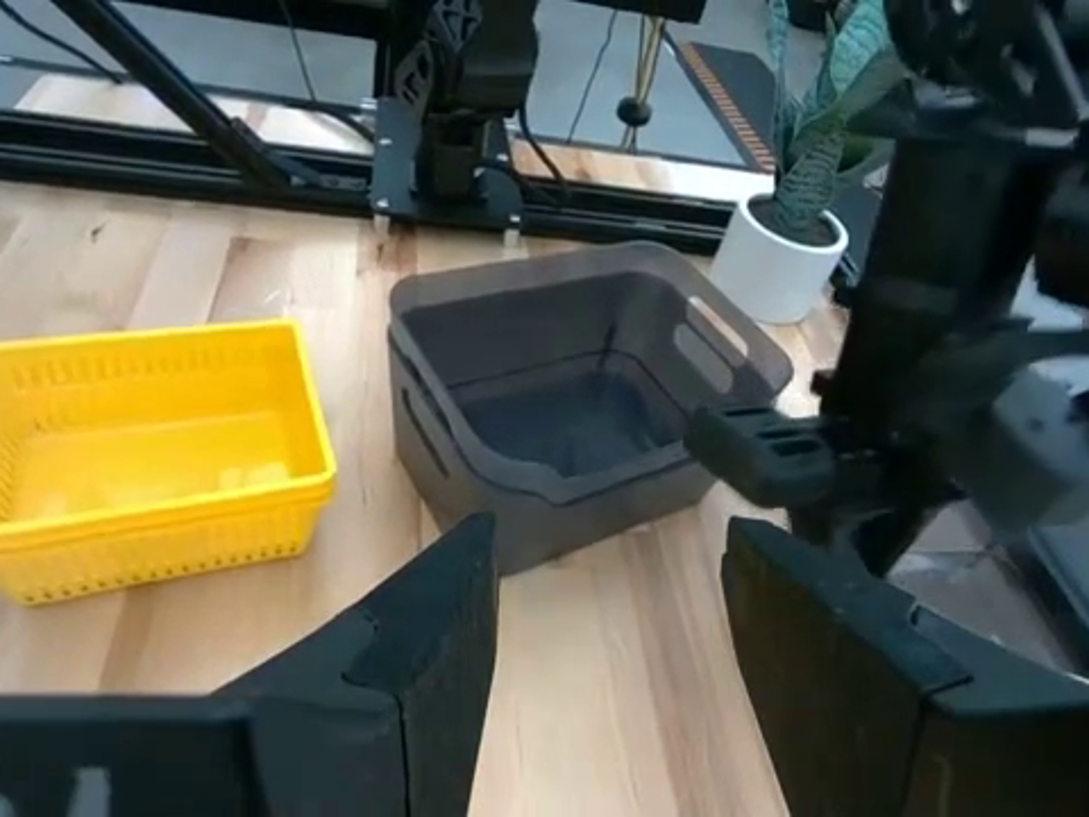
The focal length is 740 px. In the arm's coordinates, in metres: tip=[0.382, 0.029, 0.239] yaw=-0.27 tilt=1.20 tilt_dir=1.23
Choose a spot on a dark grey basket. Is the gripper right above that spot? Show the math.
Dark grey basket: pixel (563, 352)
Spot straight below the gripper: below the picture
Gap right in the picture ≈ 0.037 m
Gap up in the picture ≈ 0.317 m
Picture right, in the arm's axes = (cos(yaw), sin(yaw)) = (cos(-0.27), sin(-0.27)) = (0.964, -0.267)
Picture up, in the arm's axes = (-sin(yaw), cos(yaw)) = (0.267, 0.964)
Move = gap right · picture right + gap up · picture up = 0.037 · (0.964, -0.267) + 0.317 · (0.267, 0.964) = (0.120, 0.296) m
Target = tip + move = (0.382, 0.029) + (0.120, 0.296) = (0.502, 0.325) m
Distance to move = √(0.120² + 0.296²) = 0.319 m
Lined up (within 0.02 m)? 0.319 ≥ 0.02, so no
